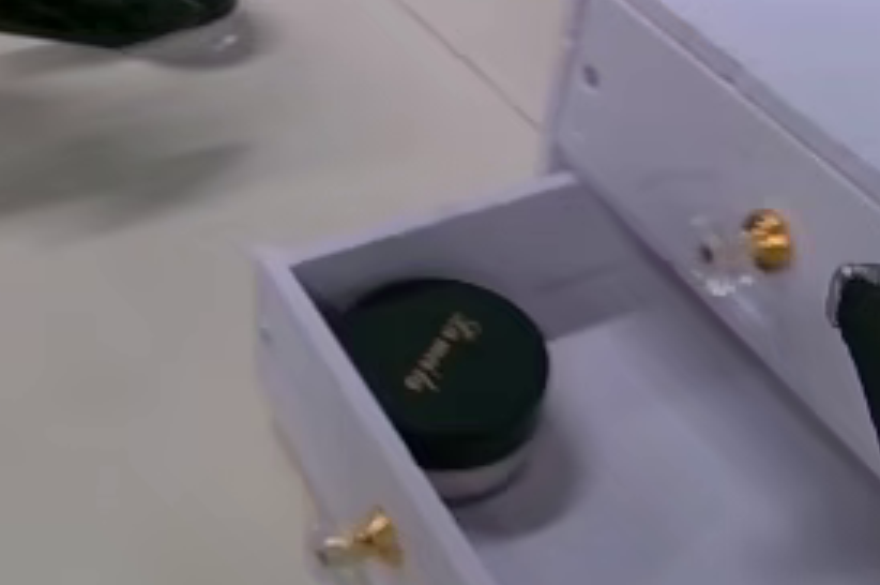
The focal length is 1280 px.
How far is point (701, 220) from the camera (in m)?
0.286
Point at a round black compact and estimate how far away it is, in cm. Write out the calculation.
Position in the image: (454, 361)
Endpoints: (404, 282), (521, 463)
Apparent span = sqrt((521 - 404)**2 + (463 - 282)**2) = 216 px
Physical span ~ 5.3 cm
Depth = focal length * physical span / apparent span = 1280 * 5.3 / 216 = 31.4 cm
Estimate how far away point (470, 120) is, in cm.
46.3
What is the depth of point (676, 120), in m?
0.289
